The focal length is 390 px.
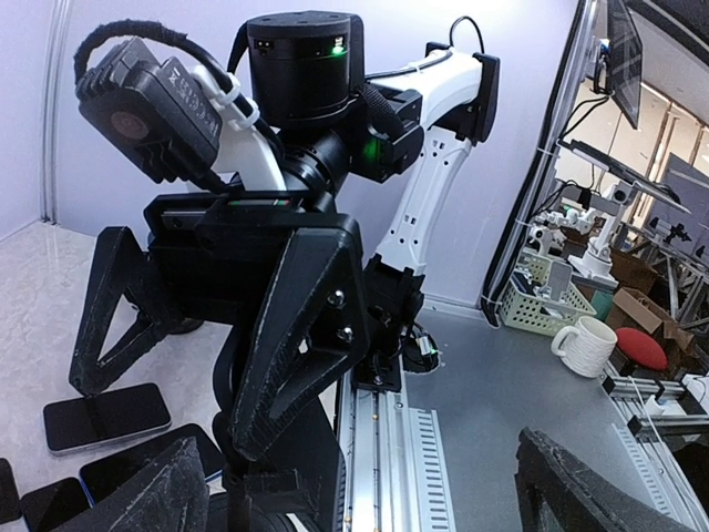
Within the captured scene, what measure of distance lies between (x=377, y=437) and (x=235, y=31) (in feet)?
2.249

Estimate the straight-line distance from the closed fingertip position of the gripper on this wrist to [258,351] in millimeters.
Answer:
45

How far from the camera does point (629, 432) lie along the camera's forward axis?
0.514 meters

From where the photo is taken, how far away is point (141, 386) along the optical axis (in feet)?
1.306

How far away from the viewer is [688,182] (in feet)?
9.885

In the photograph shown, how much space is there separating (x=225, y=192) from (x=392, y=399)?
1.350ft

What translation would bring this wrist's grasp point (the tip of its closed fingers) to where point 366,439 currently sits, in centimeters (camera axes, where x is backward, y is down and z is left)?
(-33.5, 15.2, -1.1)

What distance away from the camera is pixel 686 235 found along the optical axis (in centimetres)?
304.9

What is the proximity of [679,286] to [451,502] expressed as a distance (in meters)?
3.785

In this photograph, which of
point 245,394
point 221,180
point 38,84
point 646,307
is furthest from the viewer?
point 646,307

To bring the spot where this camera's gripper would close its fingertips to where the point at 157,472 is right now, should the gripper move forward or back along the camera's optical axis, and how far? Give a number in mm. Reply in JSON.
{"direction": "back", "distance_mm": 23}

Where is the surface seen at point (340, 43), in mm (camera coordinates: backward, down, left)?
(-178, -114, 8)

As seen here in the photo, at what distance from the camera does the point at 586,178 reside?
0.673m

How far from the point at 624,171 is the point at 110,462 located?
2.757 feet

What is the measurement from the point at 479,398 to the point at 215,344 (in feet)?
1.276

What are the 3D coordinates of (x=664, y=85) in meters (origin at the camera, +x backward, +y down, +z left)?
(-3.342, -2.188, -3.736)

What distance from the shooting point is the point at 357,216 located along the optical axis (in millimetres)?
741

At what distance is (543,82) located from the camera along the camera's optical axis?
2.011ft

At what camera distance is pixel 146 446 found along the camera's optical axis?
13.03 inches

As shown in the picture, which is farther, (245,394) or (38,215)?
(38,215)

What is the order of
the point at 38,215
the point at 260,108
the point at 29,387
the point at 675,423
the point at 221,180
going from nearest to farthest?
1. the point at 221,180
2. the point at 260,108
3. the point at 29,387
4. the point at 675,423
5. the point at 38,215

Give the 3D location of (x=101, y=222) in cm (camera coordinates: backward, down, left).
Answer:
(-74.7, -10.0, 56.9)

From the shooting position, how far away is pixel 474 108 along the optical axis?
1.431ft

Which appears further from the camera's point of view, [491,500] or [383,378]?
[383,378]

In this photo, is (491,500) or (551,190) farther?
(551,190)

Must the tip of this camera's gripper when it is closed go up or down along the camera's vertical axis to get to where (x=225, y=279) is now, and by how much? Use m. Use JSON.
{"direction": "up", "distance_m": 0.045}

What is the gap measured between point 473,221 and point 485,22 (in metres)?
0.379
